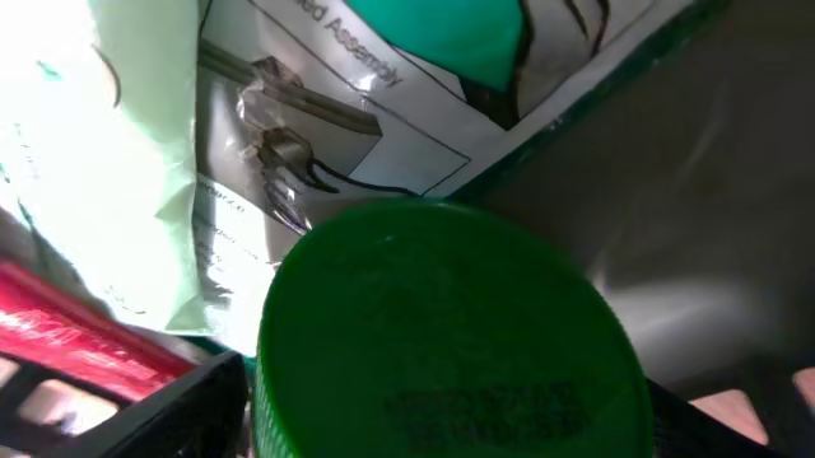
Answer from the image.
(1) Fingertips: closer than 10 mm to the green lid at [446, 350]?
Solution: no
